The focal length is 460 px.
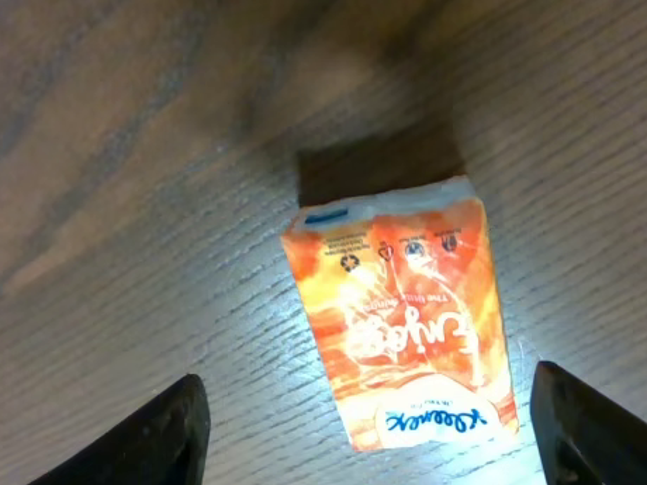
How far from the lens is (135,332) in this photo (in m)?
0.16

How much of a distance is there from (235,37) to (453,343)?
9.8cm

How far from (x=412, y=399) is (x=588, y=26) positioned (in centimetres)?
10.8

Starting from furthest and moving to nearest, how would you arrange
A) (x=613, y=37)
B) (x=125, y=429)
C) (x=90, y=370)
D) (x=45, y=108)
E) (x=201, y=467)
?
(x=90, y=370), (x=45, y=108), (x=613, y=37), (x=201, y=467), (x=125, y=429)

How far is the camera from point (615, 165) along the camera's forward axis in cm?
12.3

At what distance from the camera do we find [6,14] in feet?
0.41

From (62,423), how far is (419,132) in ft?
0.56

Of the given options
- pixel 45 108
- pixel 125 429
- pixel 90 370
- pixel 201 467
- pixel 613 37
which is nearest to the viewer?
pixel 125 429

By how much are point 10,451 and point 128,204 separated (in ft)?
0.40

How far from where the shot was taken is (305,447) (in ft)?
0.57

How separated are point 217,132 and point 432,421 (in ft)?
0.33

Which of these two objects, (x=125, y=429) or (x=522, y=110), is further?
(x=522, y=110)

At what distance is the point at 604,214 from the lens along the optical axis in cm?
12.8

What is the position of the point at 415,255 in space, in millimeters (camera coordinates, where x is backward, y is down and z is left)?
(-107, 3, -22)

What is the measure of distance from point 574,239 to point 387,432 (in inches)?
3.13

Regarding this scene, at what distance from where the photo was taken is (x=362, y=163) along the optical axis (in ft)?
0.43

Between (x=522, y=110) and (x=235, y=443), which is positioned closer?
(x=522, y=110)

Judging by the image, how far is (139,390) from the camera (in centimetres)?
17.1

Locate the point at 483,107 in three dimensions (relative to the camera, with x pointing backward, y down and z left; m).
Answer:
(-0.121, -0.037, -0.044)

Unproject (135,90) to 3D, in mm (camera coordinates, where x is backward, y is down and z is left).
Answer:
(-130, -42, 52)

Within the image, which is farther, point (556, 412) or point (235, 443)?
point (235, 443)

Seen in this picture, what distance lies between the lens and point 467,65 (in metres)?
0.12

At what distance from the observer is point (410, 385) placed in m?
0.12
